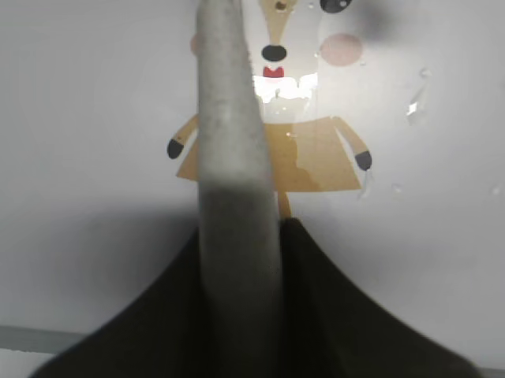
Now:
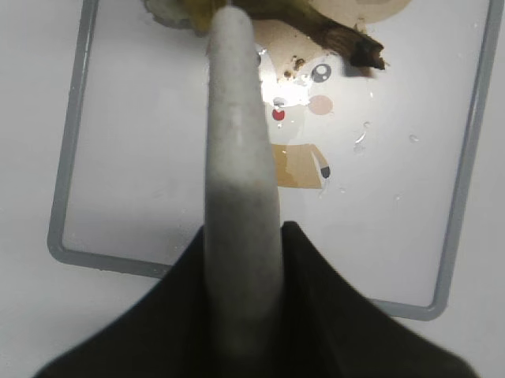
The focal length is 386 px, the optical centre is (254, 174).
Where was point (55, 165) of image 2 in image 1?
out of view
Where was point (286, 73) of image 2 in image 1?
[278, 5]
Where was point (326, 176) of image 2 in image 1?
[366, 168]
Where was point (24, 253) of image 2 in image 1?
out of view
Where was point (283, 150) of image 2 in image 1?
[288, 132]
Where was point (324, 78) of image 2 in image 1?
[343, 5]
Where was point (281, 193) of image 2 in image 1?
[293, 201]
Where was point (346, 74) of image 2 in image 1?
out of view
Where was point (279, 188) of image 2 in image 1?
[290, 194]
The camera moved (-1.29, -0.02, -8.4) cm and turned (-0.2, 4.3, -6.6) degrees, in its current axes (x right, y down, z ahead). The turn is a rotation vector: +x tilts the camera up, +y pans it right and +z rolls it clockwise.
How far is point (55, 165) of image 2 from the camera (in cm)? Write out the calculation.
Same point in image 1: out of view, so can't triangulate
Depth by eye ≈ 22.4 cm
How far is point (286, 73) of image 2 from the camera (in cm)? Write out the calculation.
Same point in image 1: (278, 5)
Lens distortion: small
With the camera's turn undone = (278, 5) rotated by (0.2, -4.3, 6.6) degrees = (268, 6)
Disparity in y = 6 - 73 = -67 px
Pixels from centre = 6 - 174 = -168 px
Depth = (focal length · move down - pixels from centre · move ahead) / disparity = (386 · (-0.02) - (-168) · (-8.4)) / (-67) = (-7.72 - 1411.2) / (-67) = -1418.92 / (-67) = 21.2 cm
